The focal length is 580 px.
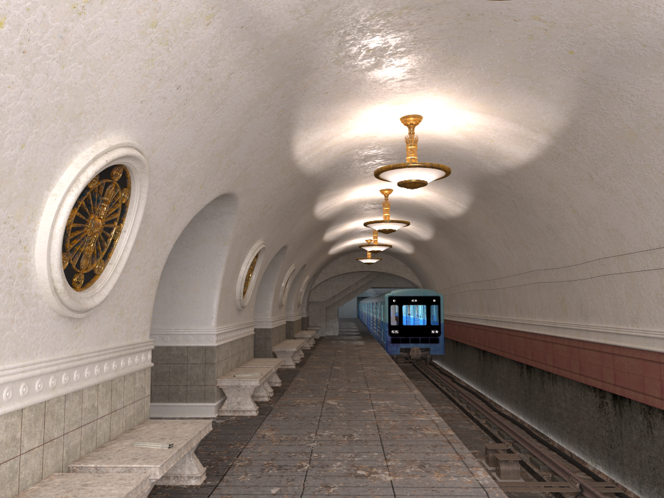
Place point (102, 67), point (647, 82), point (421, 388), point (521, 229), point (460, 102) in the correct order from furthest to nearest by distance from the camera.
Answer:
point (421, 388)
point (521, 229)
point (460, 102)
point (647, 82)
point (102, 67)

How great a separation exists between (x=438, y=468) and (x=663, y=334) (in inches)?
132

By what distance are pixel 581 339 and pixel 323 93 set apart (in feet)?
19.4

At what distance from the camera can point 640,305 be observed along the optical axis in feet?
23.8

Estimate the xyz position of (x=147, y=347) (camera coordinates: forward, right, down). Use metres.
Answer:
(5.25, -1.69, 0.90)

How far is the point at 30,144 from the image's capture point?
2906mm

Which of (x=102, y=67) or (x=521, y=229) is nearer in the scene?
(x=102, y=67)

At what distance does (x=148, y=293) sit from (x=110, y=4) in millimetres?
2916

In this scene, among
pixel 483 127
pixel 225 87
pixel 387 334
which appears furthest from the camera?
pixel 387 334

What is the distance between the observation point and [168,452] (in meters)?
4.10

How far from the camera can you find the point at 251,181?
7024mm

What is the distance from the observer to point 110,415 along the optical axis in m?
4.47

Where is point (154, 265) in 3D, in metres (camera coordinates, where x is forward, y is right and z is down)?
(5.25, -1.62, 0.15)

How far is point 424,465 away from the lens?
5.53m

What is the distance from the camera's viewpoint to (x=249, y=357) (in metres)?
10.9

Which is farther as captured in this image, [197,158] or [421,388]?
[421,388]

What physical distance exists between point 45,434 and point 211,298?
15.2 feet

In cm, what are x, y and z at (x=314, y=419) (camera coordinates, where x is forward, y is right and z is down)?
(780, -24, 231)

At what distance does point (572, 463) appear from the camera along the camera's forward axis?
9.22 meters

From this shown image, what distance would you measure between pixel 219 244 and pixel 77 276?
13.5ft

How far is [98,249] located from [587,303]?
7411mm

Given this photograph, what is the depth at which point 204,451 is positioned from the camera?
20.0 ft

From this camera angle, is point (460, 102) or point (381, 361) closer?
point (460, 102)
